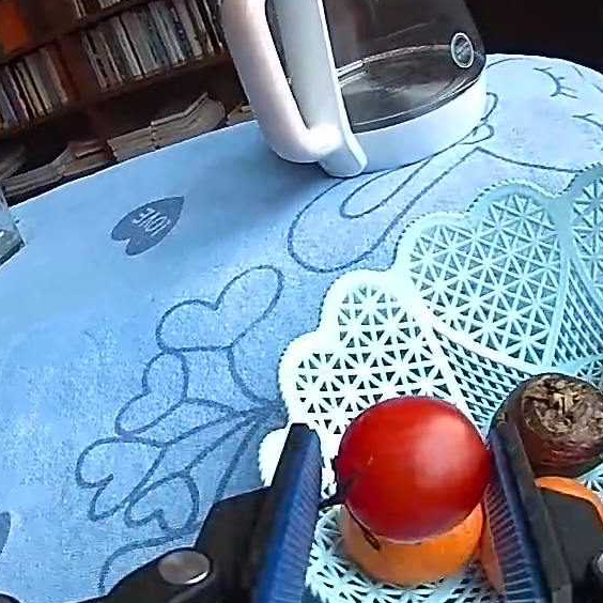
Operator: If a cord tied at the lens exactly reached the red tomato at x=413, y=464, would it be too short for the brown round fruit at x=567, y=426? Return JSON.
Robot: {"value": "yes"}
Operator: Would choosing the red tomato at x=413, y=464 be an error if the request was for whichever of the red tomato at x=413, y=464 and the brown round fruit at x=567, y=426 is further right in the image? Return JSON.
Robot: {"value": "yes"}
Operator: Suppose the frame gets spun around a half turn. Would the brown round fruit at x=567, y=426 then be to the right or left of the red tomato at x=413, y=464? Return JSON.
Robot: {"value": "left"}
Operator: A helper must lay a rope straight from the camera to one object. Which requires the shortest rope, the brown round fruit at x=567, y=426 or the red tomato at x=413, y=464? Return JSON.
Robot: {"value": "the red tomato"}
